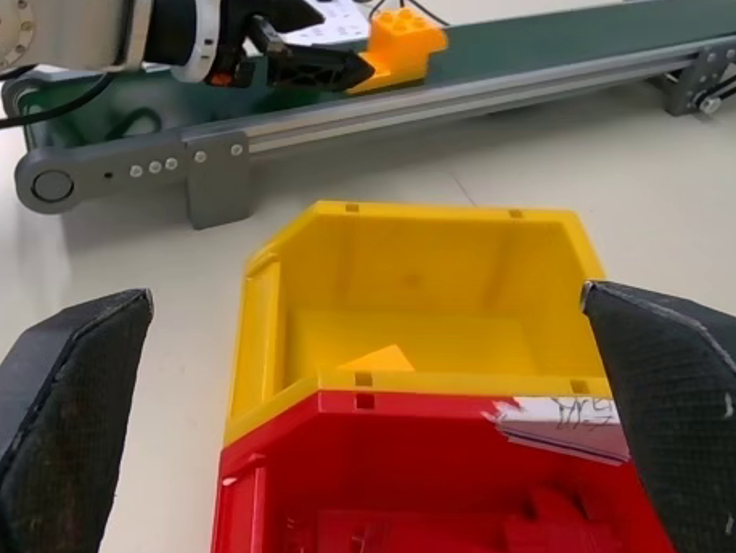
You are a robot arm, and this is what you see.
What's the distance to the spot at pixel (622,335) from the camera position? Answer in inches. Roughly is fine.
4 in
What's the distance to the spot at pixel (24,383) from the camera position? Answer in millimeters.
65 mm
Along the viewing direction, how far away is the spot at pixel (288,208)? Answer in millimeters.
447 mm
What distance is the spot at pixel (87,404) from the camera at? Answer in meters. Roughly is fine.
0.07 m
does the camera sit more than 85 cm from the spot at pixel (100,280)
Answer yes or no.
no
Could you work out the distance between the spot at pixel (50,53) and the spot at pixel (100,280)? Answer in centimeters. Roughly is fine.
14 cm
